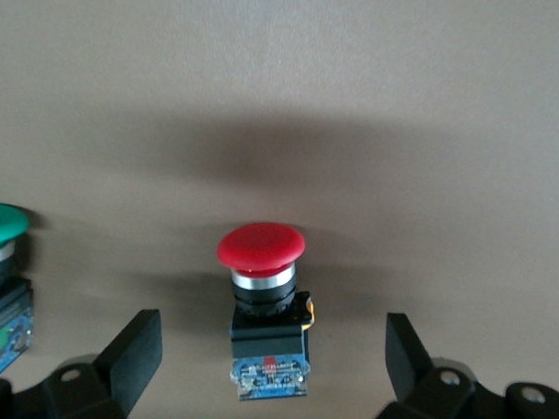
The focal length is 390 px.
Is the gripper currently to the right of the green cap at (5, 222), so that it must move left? Yes.
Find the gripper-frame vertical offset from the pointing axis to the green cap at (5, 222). Up: 0.042 m.
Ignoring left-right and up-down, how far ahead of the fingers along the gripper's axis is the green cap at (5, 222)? Approx. 0.008 m.
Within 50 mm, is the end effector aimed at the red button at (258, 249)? Yes.
